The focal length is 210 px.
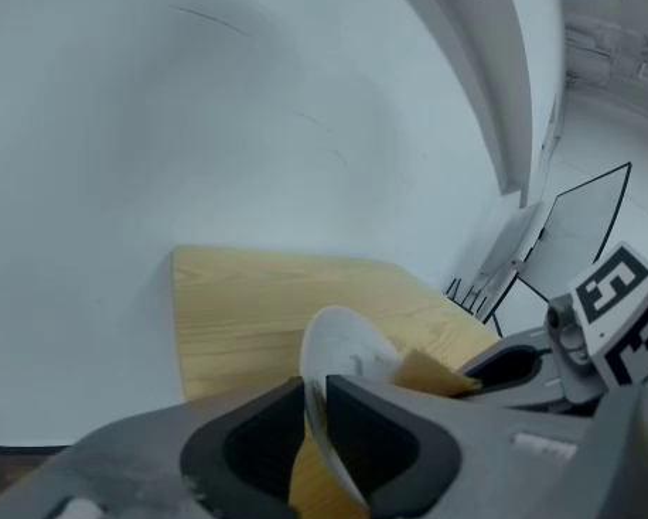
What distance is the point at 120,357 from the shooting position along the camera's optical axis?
259 mm

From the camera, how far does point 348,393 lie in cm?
8.0

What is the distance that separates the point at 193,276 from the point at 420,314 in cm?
37.2

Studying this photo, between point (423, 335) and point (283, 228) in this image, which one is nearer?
point (423, 335)

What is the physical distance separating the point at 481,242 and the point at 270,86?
1.41m

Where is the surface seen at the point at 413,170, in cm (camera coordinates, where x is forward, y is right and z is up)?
(50.0, 22.7, 22.4)

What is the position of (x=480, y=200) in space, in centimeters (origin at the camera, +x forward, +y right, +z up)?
(86.8, 72.9, 27.9)

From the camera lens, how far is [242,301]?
225mm

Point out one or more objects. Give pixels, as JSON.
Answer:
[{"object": "plate", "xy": [347, 342]}]

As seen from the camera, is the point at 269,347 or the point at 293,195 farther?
the point at 293,195

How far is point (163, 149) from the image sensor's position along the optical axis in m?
0.20

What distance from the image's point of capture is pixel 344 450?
0.260ft

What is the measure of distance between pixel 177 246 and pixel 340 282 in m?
0.26

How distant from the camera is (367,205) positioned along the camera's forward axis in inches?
18.05

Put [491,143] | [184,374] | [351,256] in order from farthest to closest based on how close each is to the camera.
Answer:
[491,143], [351,256], [184,374]

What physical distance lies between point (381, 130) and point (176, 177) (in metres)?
0.37

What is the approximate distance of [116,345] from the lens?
25.0 cm

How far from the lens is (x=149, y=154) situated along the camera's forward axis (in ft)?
0.64
